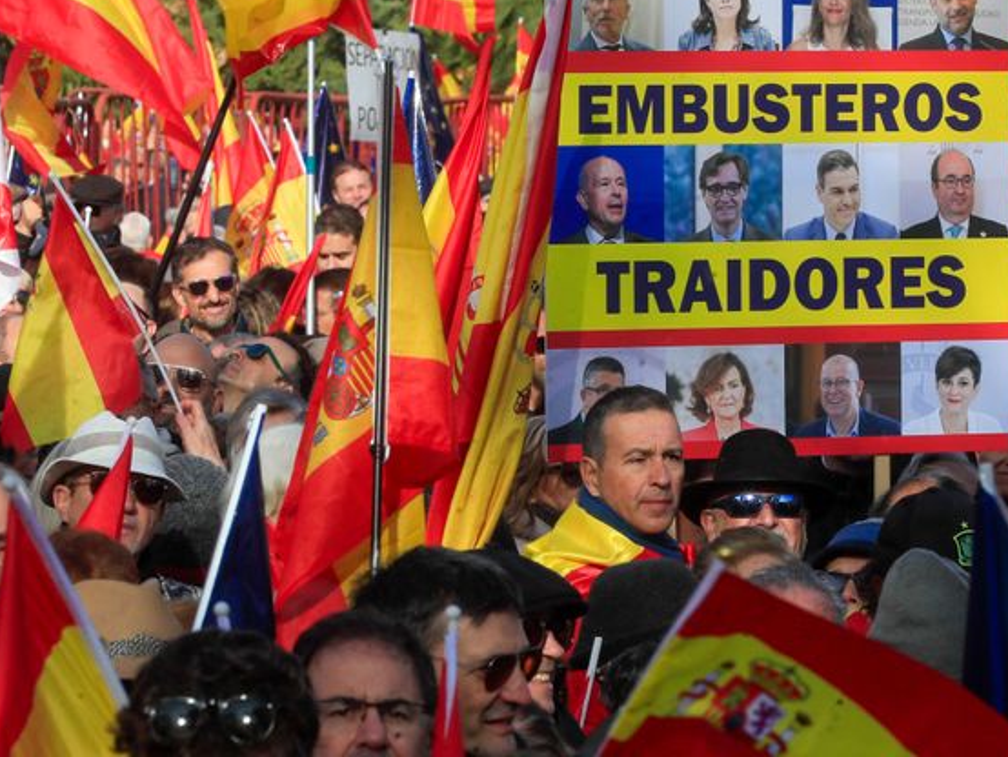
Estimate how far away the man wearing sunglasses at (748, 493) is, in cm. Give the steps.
Edge pixels: (685, 494), (832, 494)
True size ~ 33.7 cm
Apparent size = 832 - 685 = 147 px
Focal length ~ 5870 px
Distance = focal length * true size / apparent size = 5870 * 33.7 / 147 = 1345.7 cm
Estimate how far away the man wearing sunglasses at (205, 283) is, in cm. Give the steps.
Edge pixels: (208, 237), (208, 340)
True size ~ 34.4 cm
Apparent size = 340 - 237 = 103 px
Distance = focal length * true size / apparent size = 5870 * 34.4 / 103 = 1960.5 cm
